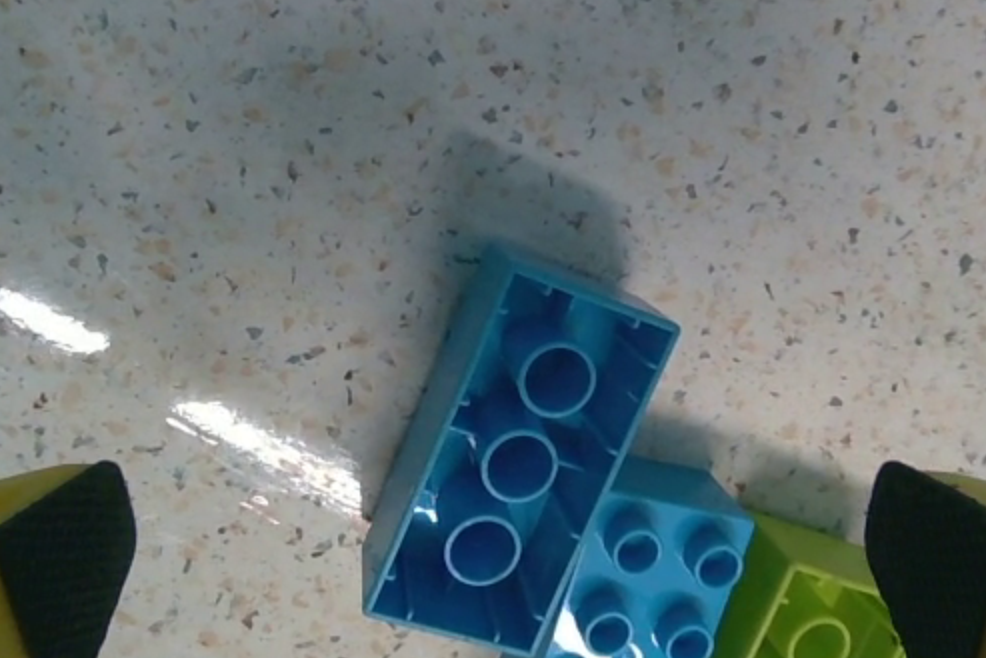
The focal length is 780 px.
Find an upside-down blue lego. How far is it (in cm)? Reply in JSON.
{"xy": [523, 465], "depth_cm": 13.3}
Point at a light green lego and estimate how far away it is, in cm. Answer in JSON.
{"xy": [821, 647], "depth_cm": 14.9}
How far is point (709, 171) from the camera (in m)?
0.149
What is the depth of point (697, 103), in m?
0.146
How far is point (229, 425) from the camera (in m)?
0.141
